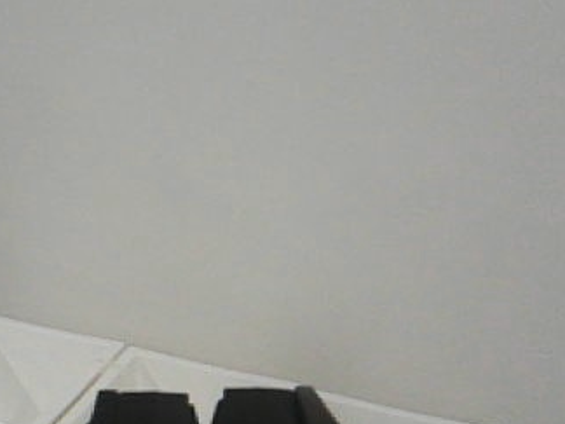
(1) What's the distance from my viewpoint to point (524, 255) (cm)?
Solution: 69.4
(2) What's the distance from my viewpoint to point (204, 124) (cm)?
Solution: 72.9
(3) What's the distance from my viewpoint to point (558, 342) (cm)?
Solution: 70.6
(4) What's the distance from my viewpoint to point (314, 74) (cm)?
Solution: 69.3
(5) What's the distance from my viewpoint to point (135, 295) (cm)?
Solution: 79.6
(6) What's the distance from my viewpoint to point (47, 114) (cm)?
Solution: 76.4
